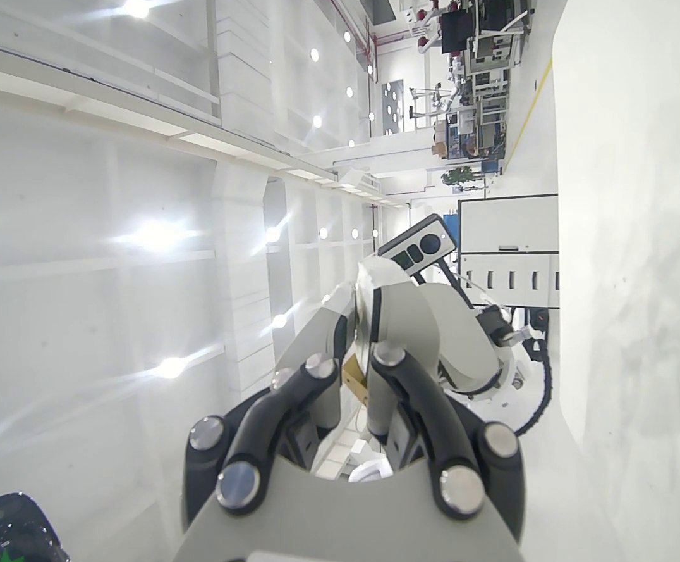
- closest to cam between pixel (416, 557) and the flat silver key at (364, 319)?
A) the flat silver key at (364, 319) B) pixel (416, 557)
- B
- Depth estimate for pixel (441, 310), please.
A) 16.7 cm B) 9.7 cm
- A
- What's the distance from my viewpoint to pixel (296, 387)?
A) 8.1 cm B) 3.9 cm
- A
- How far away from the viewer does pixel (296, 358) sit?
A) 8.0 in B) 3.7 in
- B
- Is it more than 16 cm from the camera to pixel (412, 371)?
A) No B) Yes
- A
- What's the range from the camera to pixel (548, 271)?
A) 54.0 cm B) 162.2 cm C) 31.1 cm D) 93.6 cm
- B
